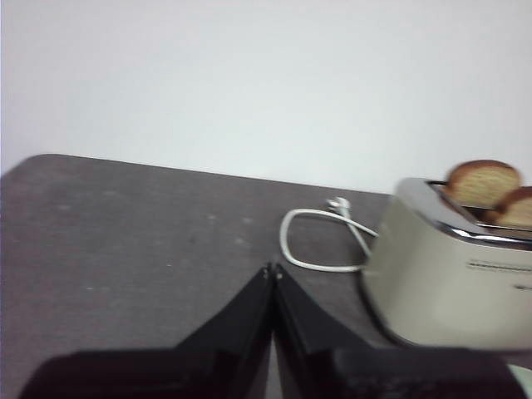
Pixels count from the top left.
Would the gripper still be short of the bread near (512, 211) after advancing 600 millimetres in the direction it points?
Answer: No.
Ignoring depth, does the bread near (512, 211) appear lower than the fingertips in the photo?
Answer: No.
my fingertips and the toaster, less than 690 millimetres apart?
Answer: Yes.
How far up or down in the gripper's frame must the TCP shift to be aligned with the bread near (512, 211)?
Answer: Shift 82 millimetres down.
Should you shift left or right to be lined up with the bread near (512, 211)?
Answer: Easy: right.
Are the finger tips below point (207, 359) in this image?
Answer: No.
